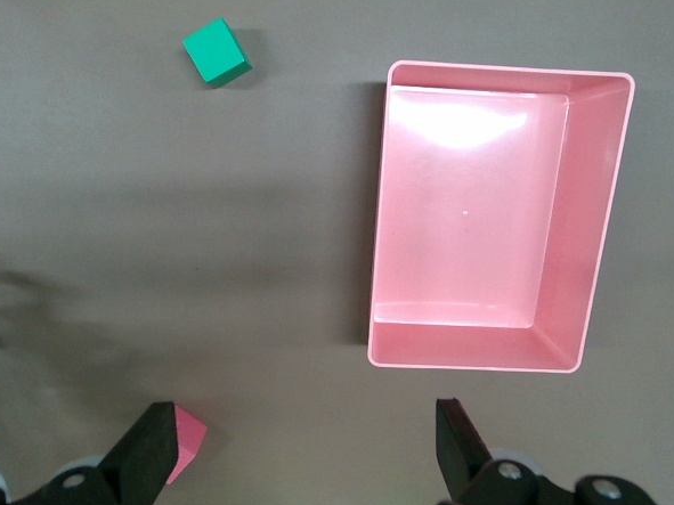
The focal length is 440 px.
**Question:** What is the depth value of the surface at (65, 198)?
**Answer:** About 54.1 centimetres from the camera.

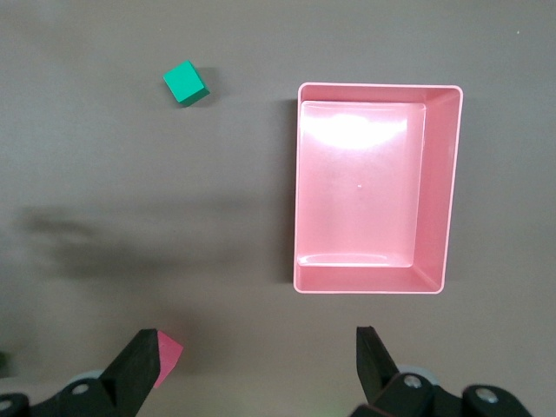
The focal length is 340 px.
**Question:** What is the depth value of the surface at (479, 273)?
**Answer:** About 63.8 centimetres from the camera.

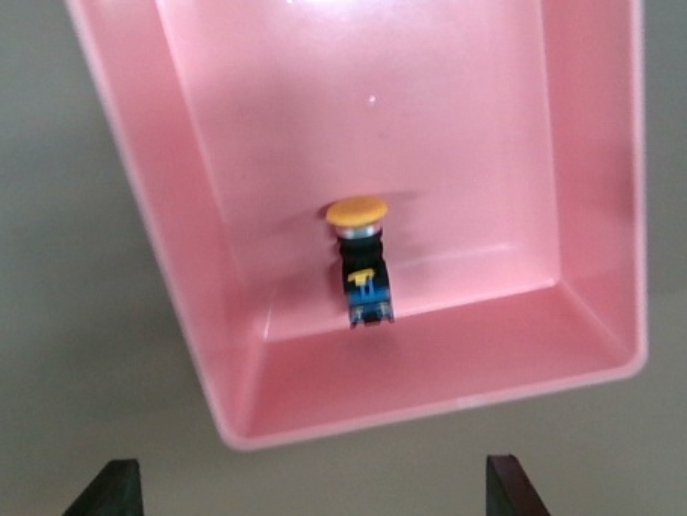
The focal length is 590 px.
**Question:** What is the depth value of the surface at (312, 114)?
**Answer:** About 36.5 centimetres from the camera.

